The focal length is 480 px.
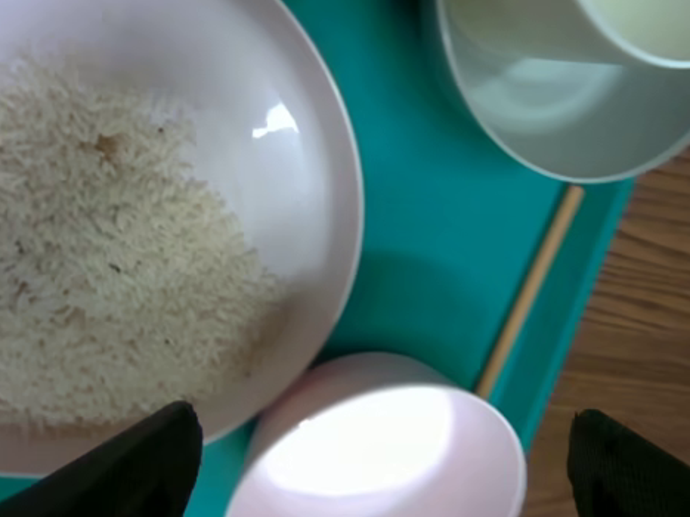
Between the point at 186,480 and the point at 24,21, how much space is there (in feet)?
0.43

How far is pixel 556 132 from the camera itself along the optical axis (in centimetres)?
18.1

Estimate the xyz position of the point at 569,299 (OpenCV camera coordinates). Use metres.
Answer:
(0.102, 0.018, 0.209)

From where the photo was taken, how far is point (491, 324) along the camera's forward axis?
8.70 inches

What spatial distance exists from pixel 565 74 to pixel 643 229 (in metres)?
0.09

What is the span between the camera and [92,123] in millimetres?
155

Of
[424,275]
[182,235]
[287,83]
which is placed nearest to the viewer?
[287,83]

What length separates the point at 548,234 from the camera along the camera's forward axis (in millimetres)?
209

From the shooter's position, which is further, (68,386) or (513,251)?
(513,251)

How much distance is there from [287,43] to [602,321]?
0.658 feet

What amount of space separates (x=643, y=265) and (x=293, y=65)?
19.8 centimetres

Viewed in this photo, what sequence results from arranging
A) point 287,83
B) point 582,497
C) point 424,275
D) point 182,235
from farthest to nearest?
point 424,275 → point 182,235 → point 287,83 → point 582,497

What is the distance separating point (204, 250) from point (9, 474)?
0.330ft

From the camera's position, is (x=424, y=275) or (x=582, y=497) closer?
(x=582, y=497)

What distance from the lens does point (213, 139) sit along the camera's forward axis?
16.0cm

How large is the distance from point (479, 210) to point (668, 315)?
13.7 cm

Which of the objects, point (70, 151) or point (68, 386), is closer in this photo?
point (70, 151)

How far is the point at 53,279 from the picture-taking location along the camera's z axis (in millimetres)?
174

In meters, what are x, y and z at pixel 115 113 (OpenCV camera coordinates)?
(-0.070, -0.045, 0.154)

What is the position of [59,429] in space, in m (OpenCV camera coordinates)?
(-0.104, 0.063, 0.184)

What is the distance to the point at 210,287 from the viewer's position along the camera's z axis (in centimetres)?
18.4

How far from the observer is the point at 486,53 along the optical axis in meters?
0.17

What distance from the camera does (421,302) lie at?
211 millimetres
